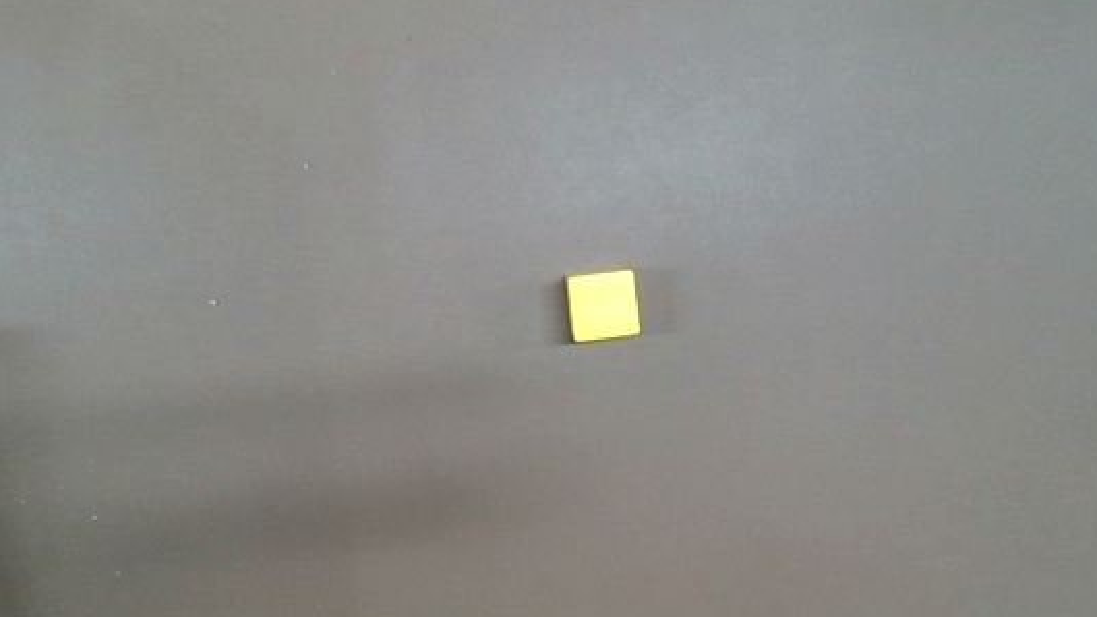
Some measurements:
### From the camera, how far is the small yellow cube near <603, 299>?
~63.2 cm

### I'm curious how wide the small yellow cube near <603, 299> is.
~5.2 cm

